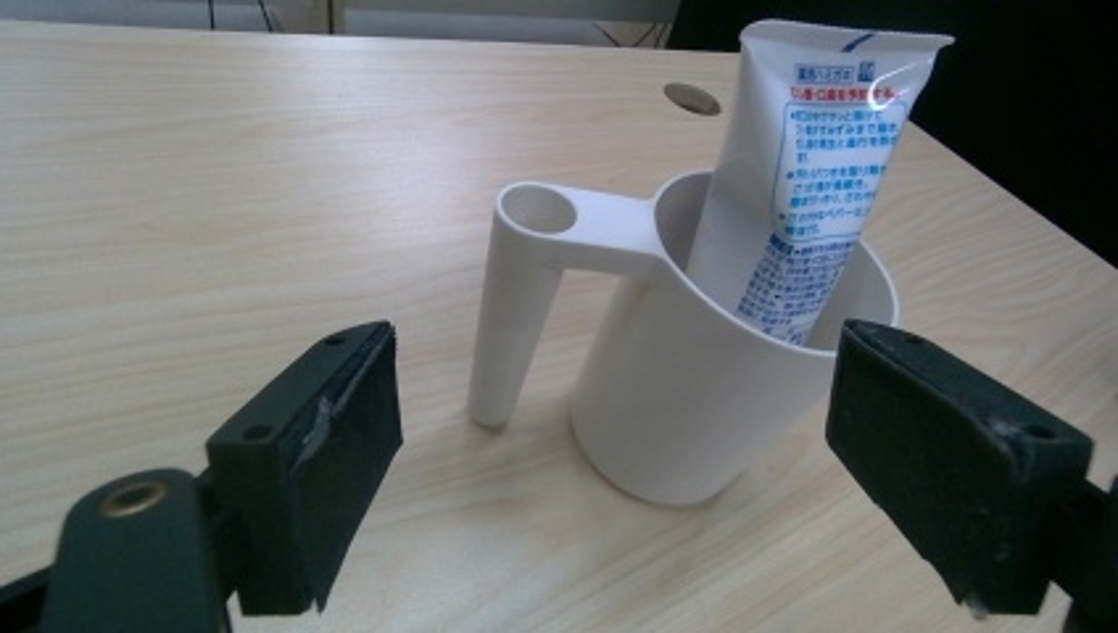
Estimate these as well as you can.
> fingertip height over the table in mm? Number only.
103
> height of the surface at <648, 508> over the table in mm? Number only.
0
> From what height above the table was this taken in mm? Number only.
187
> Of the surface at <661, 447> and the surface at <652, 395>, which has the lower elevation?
surface at <661, 447>
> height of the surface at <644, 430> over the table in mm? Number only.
39
